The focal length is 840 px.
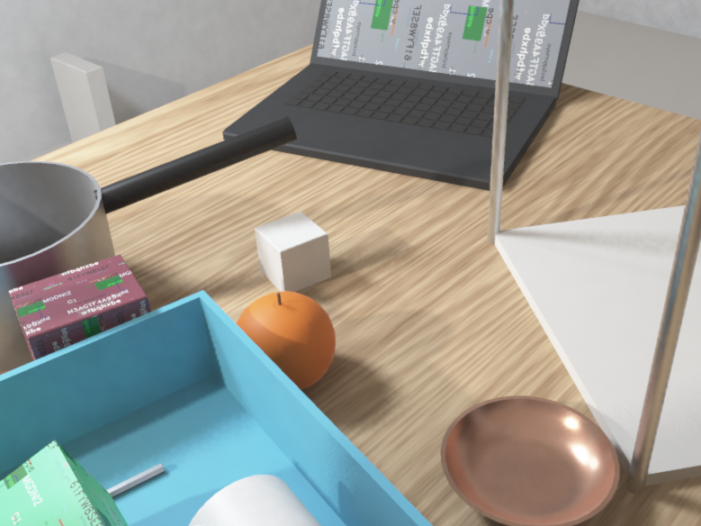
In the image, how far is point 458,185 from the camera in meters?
0.85

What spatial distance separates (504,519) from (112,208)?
0.40 metres

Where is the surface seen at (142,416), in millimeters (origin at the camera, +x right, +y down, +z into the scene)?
(-148, 109, 597)

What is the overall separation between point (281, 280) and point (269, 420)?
0.17 meters

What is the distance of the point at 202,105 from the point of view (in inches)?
41.12

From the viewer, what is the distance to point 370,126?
0.94m

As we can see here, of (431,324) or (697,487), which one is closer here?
(697,487)

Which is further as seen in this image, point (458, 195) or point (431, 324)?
point (458, 195)

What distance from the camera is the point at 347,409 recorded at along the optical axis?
0.60 meters

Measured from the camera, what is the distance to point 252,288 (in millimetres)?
722

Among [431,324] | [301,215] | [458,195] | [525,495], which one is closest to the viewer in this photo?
[525,495]

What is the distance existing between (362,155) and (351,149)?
18 millimetres

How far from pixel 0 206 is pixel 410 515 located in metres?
0.50

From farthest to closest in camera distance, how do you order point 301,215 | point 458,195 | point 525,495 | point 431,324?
point 458,195 > point 301,215 > point 431,324 > point 525,495

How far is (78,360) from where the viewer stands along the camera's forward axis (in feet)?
1.82

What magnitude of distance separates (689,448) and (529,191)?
35.4 cm

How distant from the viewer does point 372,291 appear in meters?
0.71

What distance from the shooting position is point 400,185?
0.86 m

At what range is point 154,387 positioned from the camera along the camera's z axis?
23.75 inches

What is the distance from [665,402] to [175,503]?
334 millimetres

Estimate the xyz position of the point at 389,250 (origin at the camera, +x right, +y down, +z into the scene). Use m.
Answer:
(0.035, -0.011, 0.760)

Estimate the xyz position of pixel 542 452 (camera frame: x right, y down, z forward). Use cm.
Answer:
(12.6, 12.4, 55.0)
